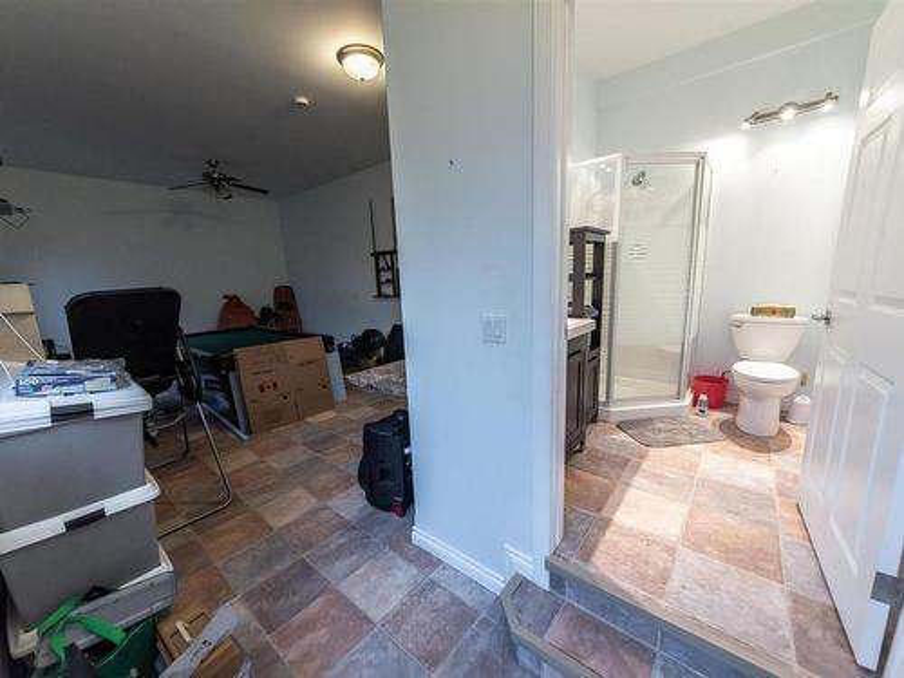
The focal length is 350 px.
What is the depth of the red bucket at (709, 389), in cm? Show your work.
Edge pixels: (691, 390), (728, 390)
Physical size ≈ 28.7 cm
Size in pixels = 728 − 691 = 37 px
Distance = focal length × physical size / size in pixels = 350 × 28.7 / 37 = 271.5 cm
